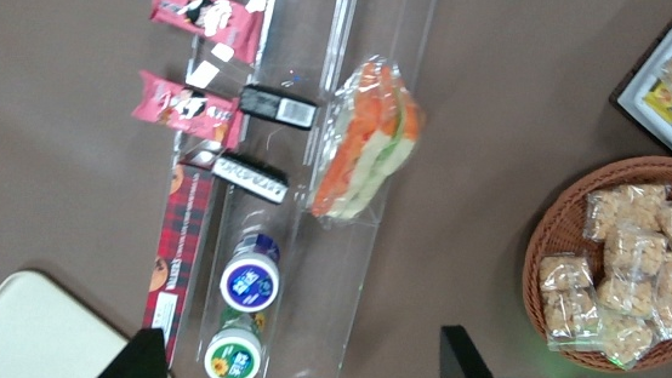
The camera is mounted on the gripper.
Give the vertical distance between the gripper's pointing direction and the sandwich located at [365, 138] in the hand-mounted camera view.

Around 5.1 cm up, I think.

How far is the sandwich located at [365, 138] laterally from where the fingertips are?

Roughly 3.1 cm right.

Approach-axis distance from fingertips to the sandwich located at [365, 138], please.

About 20.5 cm, forward only.

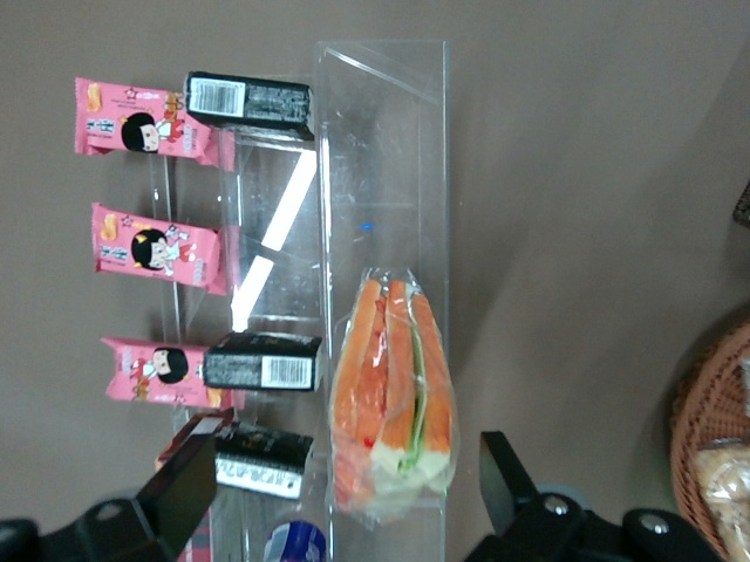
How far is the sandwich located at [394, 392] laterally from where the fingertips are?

Roughly 1.5 cm right.

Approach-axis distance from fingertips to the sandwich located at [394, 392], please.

About 3.4 cm, forward only.

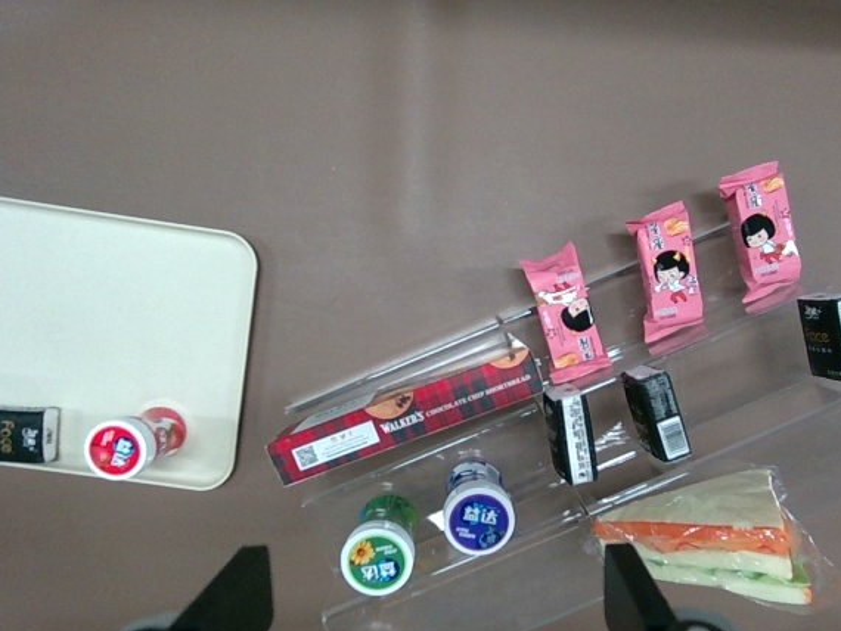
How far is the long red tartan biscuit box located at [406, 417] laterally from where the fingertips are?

Roughly 5.3 cm left.

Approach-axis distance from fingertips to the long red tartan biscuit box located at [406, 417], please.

About 32.5 cm, forward only.

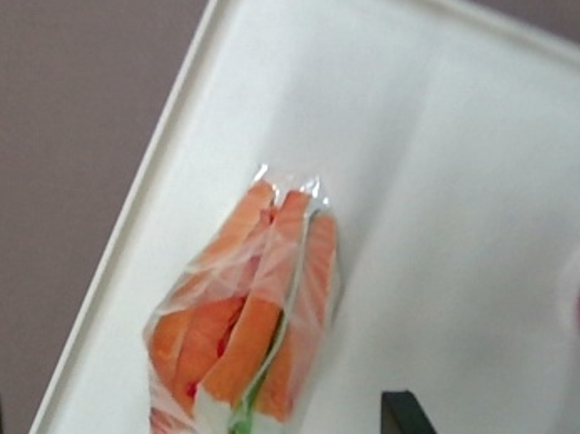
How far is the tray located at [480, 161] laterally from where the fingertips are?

Roughly 10.8 cm right.

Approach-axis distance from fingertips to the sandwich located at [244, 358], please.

About 2.9 cm, forward only.

